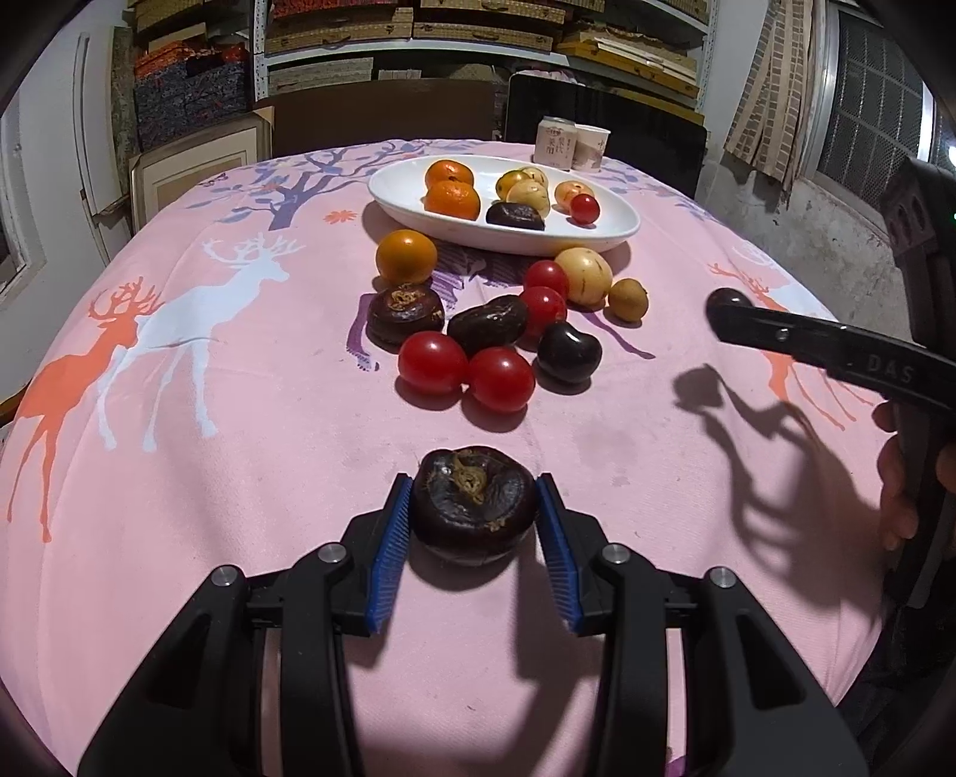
Which would a lidar pulse from the camera bounce back from later: the dark wrinkled fruit seen at (472, 497) or the orange fruit seen at (449, 198)? Answer: the orange fruit
A time-of-flight sensor at the camera times light round trips. Which gives the longer round trip: the dark wrinkled fruit seen at (472, 497) or the orange fruit seen at (449, 198)? Answer: the orange fruit
If a loop walks image rows from top to bottom, which of the orange fruit seen at (449, 198) or the dark wrinkled fruit seen at (472, 497) does it hit first? Answer: the orange fruit
